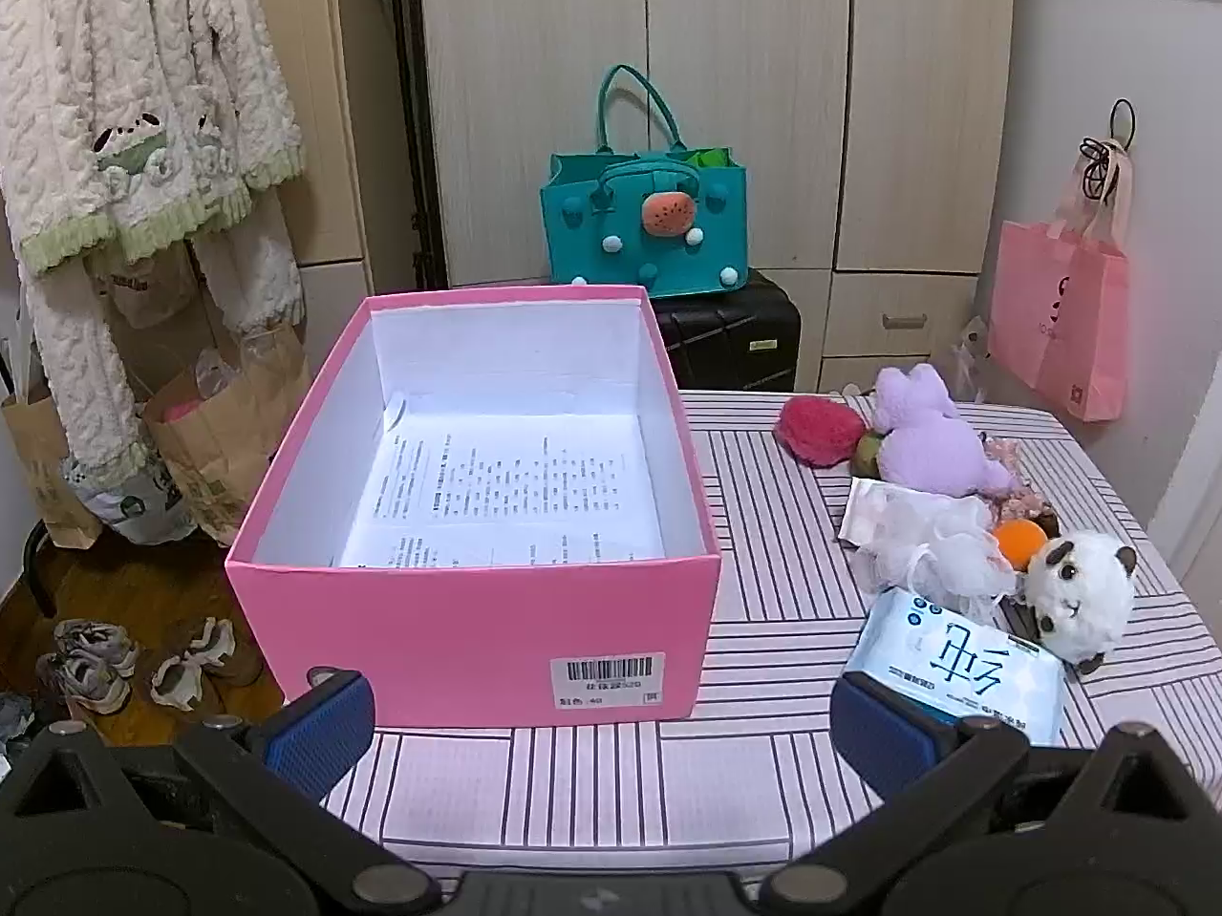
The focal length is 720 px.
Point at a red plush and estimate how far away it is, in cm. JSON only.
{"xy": [817, 428], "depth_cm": 49.1}
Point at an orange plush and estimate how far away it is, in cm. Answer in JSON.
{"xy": [1018, 540], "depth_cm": 38.5}
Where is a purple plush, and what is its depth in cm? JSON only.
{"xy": [933, 449], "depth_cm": 42.9}
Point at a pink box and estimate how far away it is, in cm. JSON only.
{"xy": [478, 522], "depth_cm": 45.5}
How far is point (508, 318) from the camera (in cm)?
49.8
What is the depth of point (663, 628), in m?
0.290
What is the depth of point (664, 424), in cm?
39.7
